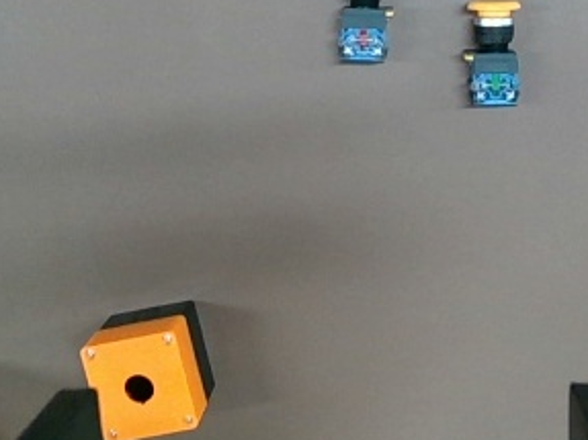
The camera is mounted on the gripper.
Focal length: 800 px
What does the orange box measure across?
3.4 inches.
How far into the scene is the orange box, counting from the camera?
22.8 inches.
